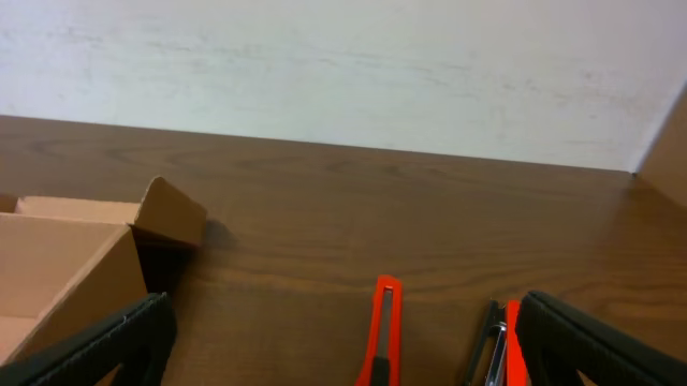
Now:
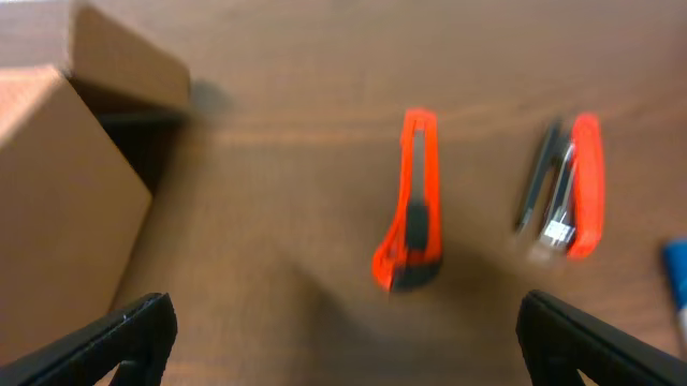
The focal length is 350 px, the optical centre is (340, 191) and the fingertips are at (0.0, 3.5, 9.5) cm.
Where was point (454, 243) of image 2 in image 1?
out of view
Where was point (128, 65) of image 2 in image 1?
[170, 215]
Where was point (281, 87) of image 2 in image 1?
[279, 235]
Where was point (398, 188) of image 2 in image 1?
[366, 344]
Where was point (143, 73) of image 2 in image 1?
[178, 219]
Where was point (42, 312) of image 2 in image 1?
out of view
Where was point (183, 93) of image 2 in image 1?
[199, 233]
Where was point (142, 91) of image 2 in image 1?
[173, 233]
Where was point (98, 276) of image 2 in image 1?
out of view
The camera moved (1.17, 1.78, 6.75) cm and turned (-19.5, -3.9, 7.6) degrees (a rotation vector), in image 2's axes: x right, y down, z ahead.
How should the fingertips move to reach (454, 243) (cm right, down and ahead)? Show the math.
Match in image 1: out of view, so can't triangulate
Depth by eye ≈ 20.8 cm
Right of the camera = (x - centre x) × depth / focal length = (454 - 340) × 20.8 / 350 = 6.8 cm
Down from the camera = (y - centre y) × depth / focal length = (243 - 191) × 20.8 / 350 = 3.1 cm
Offset = (right, down, depth) - fingertips = (6.8, 3.1, 20.8) - (0.0, 3.5, 9.5) = (6.8, -0.4, 11.3) cm
Would closing now pinch that exact spot? no
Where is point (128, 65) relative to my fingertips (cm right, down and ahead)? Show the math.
Match in image 1: (170, 215)
Lens distortion: small
Without the rotation = (170, 215) rotated by (19.5, 3.9, -7.6) degrees = (192, 116)
Disparity in x = 192 - 128 = 64 px
Pixels from centre = 192 - 340 = -148 px
Depth = (focal length × move right - pixels from centre × move ahead) / disparity = (350 × 1.17 - (-148) × 6.75) / 64 = (409.5 - (-999)) / 64 = 1408.5 / 64 = 22.0 cm
Right of the camera ≈ -13.5 cm
Down from the camera ≈ -8.0 cm
Offset = (right, down, depth) - fingertips = (-13.5, -8.0, 22.0) - (0.0, 3.5, 9.5) = (-13.5, -11.5, 12.5) cm
Would closing now pinch that exact spot? no
